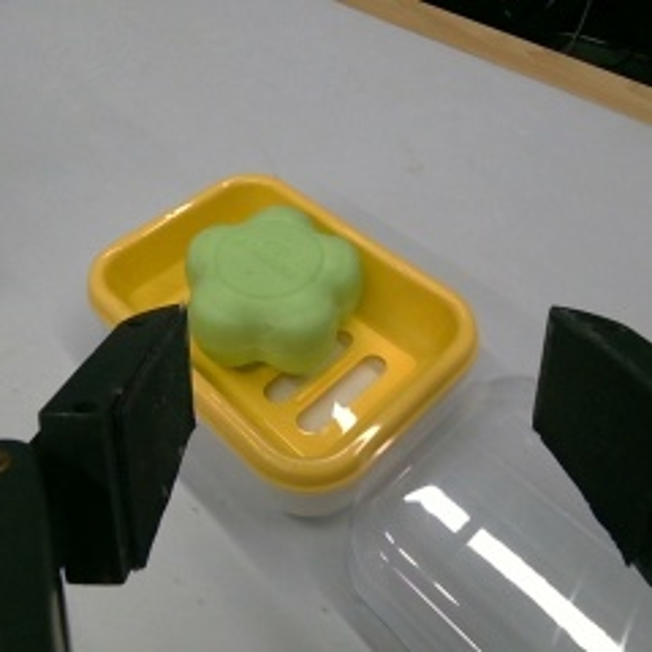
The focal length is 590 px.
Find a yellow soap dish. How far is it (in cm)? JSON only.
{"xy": [308, 427], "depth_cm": 21.0}
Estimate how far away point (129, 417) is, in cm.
7.2
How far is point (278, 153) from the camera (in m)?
0.323
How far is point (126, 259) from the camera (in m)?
0.230
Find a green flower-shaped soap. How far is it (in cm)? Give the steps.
Location: (273, 273)
Opposite edges: (191, 290), (359, 290)
Size in the image = 359 - 191 = 168 px
Physical size ≈ 6.0 cm
Depth = focal length * physical size / size in the image = 590 * 6.0 / 168 = 21.1 cm
